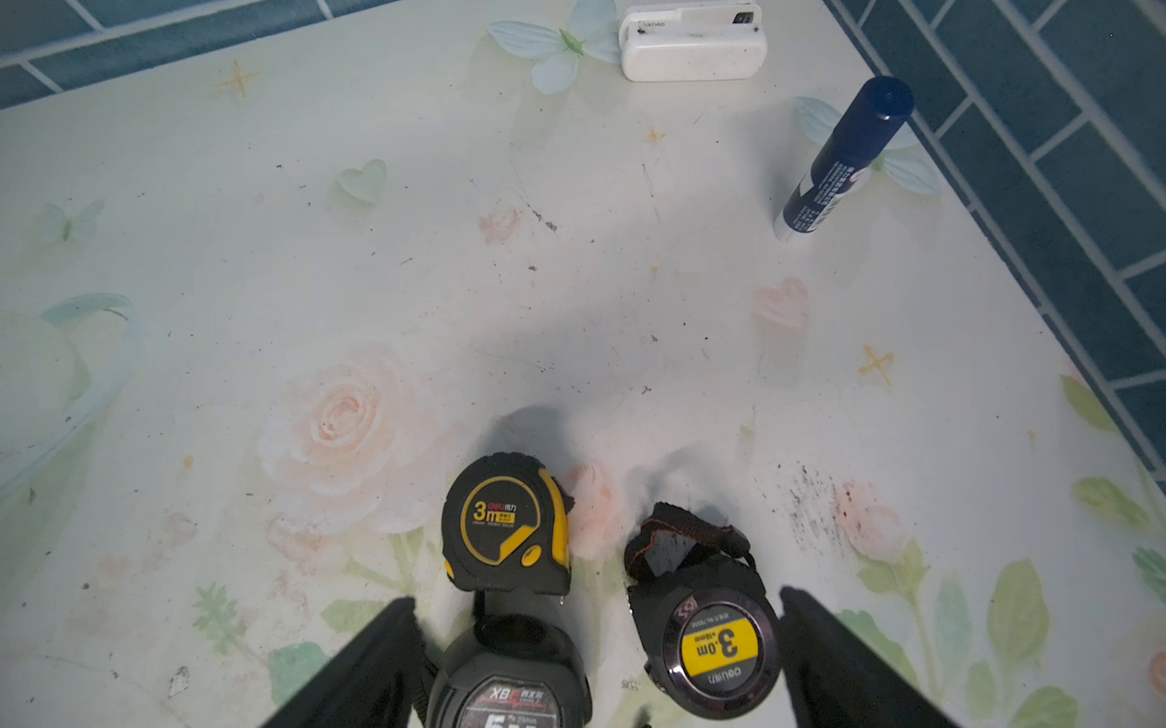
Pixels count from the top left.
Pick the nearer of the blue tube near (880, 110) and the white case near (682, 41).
the blue tube
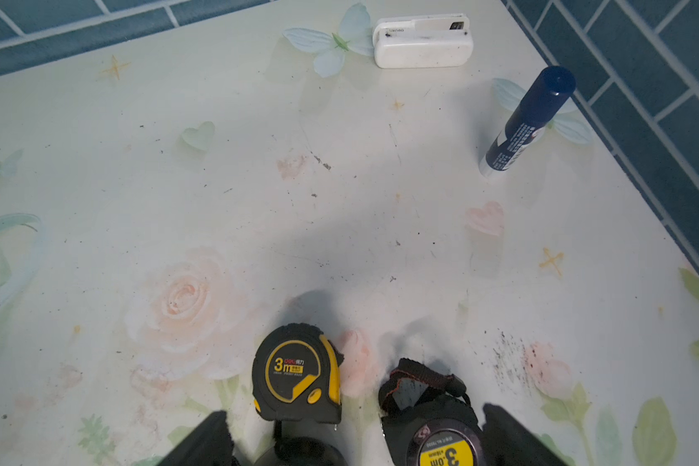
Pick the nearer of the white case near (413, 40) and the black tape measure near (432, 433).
the black tape measure
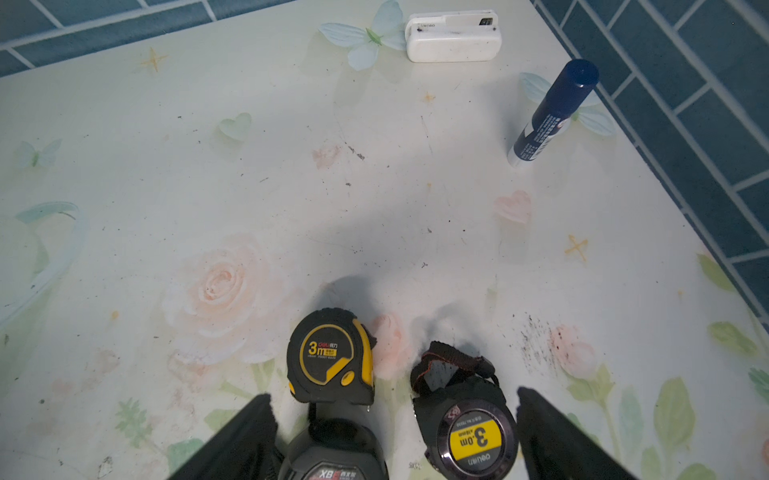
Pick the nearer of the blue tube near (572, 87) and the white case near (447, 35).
the blue tube
